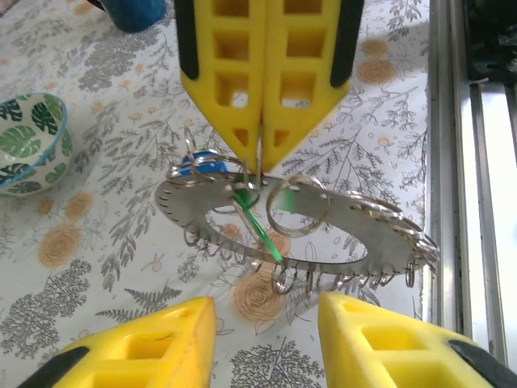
1. Lateral shift needed to align the end effector with the green-patterned bowl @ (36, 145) in centimeters?
Left by 25.3 cm
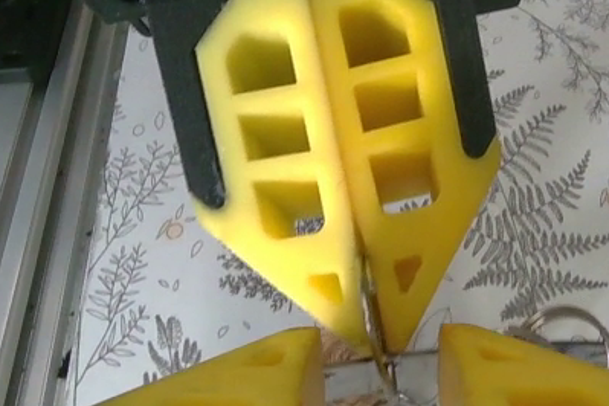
2. Lateral shift needed to align the end effector with the silver bar @ (66, 238) in centimeters?
Left by 14.3 cm
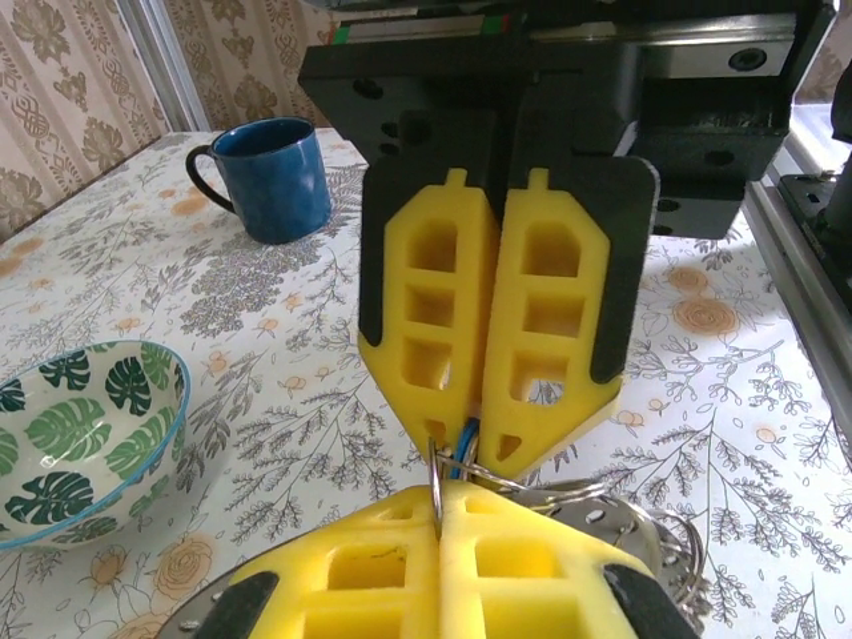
3. Lateral shift needed to align the end effector with the leaf-patterned bowl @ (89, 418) in centimeters?
Left by 20.0 cm
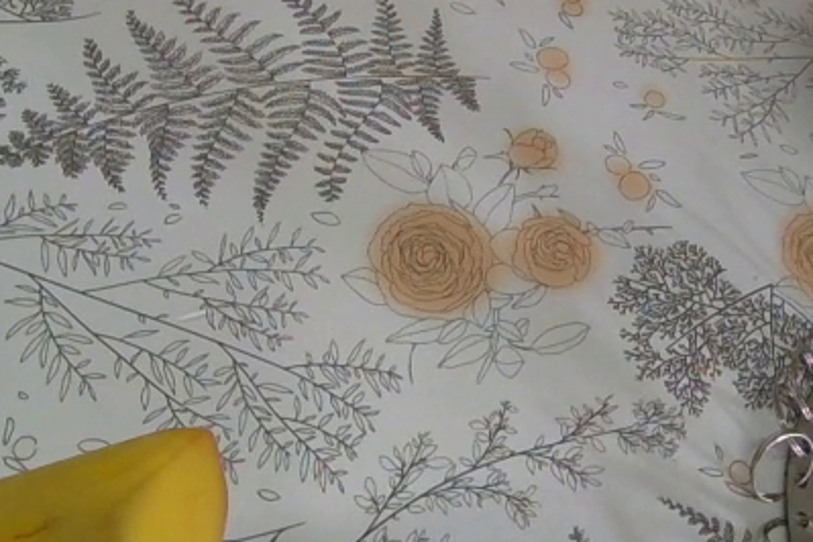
4. Lateral shift needed to align the end effector with the floral-printed table cover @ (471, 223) in centimeters?
Left by 1.7 cm
